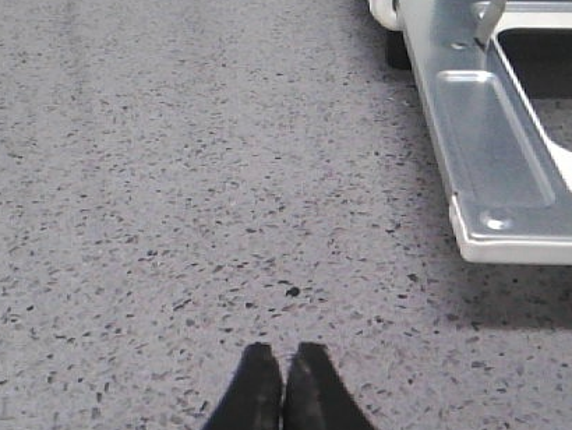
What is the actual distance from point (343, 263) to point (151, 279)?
0.193 ft

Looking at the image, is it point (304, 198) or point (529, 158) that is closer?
point (529, 158)

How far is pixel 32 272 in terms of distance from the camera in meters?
0.21

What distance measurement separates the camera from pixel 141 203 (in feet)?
0.78

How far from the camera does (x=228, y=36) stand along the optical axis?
35.9cm

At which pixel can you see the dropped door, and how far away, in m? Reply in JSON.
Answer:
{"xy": [507, 158], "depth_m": 0.185}

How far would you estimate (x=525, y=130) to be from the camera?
0.645 ft

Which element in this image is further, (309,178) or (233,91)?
(233,91)

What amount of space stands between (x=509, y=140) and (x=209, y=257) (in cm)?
9.6

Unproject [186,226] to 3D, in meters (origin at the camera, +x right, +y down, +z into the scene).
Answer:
(-0.033, 0.004, 0.227)

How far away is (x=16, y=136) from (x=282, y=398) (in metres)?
0.21

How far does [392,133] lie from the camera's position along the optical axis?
27.6 cm

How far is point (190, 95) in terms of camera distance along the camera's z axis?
0.998 ft

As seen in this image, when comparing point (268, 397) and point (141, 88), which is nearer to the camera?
point (268, 397)

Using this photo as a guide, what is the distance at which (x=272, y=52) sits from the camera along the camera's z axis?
344 millimetres

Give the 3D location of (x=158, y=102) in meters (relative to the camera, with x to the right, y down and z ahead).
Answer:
(-0.056, -0.049, 0.299)

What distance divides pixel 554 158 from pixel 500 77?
48mm

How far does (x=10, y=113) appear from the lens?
0.956 feet
